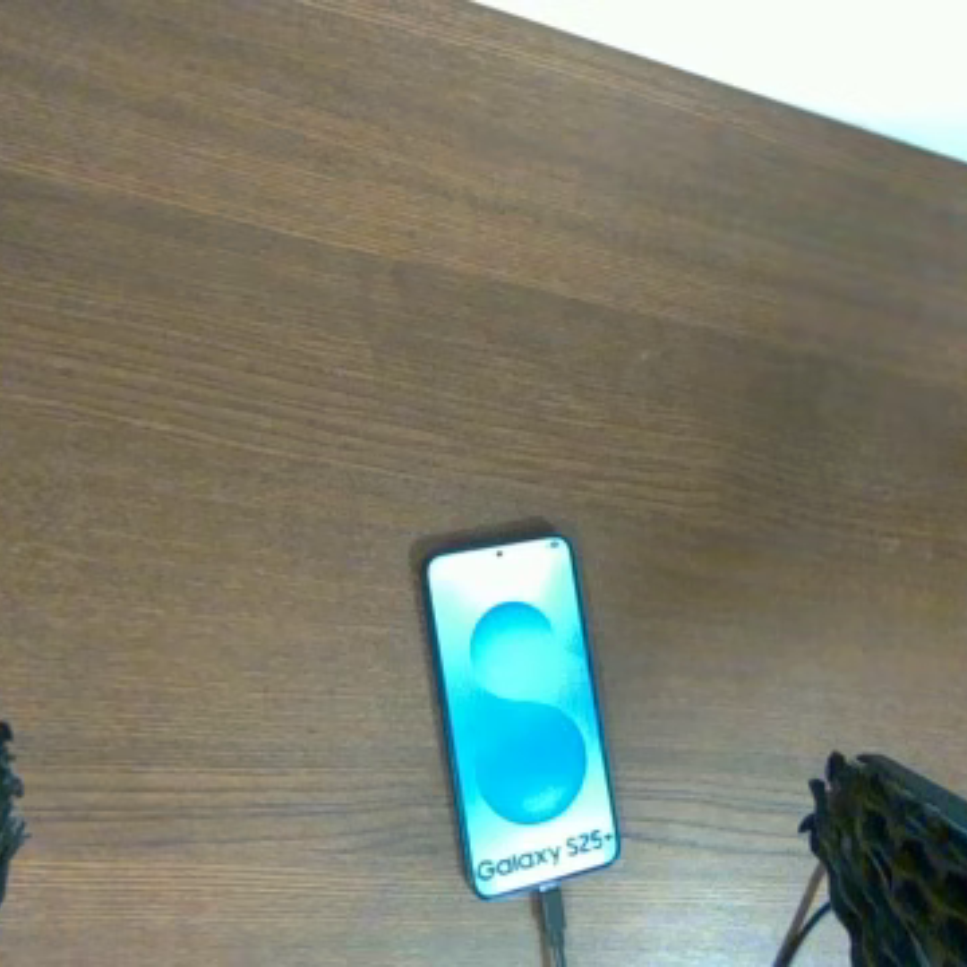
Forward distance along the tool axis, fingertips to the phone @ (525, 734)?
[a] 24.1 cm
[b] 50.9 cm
[a]
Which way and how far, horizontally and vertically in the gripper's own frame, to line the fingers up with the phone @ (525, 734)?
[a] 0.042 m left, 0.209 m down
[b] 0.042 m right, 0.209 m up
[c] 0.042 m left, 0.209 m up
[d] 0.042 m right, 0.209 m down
[d]
